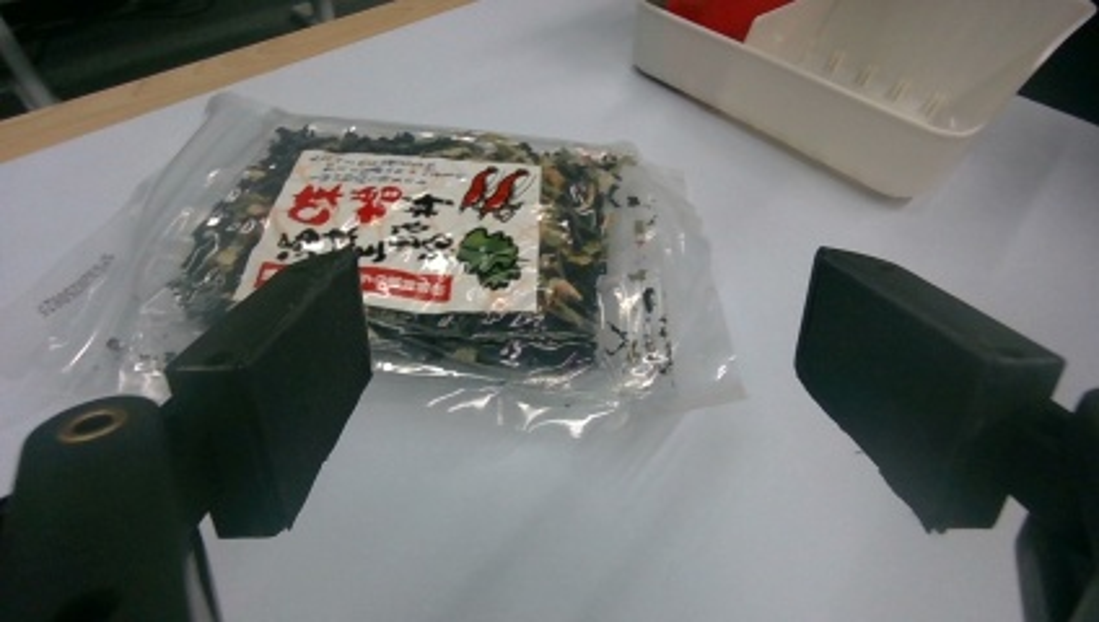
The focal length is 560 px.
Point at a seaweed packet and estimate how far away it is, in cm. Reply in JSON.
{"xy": [540, 296], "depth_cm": 22.9}
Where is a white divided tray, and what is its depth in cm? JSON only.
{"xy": [872, 81], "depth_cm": 41.1}
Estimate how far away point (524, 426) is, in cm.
21.6
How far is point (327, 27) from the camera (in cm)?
43.3
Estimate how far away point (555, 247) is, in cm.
25.2
